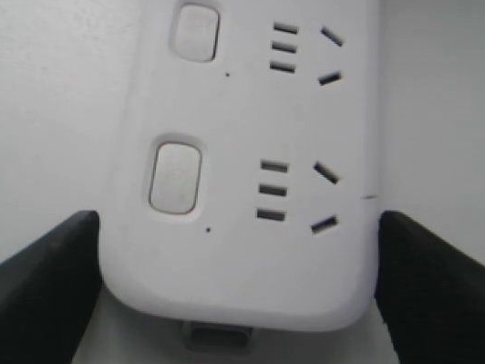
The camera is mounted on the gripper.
If we only count the gripper's forward direction, how far is the power strip at (238, 128) from the fingertips? Give it in mm.
10 millimeters.
Tell me how to nudge the arm so it's aiming right at the power strip at (238, 128). Give it in mm.
Left by 1 millimeter / up by 35 millimeters.
